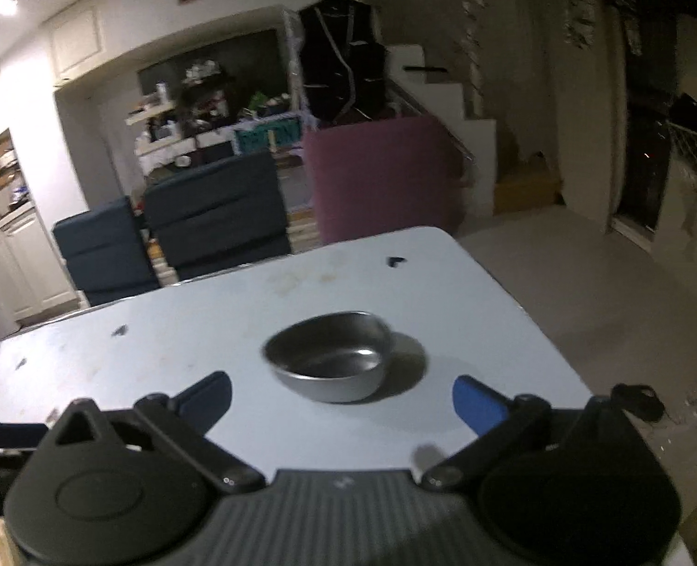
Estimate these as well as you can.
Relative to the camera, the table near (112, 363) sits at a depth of 40.3 centimetres.
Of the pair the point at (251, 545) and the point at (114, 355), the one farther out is the point at (114, 355).
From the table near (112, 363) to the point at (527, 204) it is 253.0 centimetres.
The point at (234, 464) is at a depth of 5.8 centimetres.
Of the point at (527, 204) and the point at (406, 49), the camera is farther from the point at (527, 204).
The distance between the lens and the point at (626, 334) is 117.5 centimetres.
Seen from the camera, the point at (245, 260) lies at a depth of 99.5 centimetres.
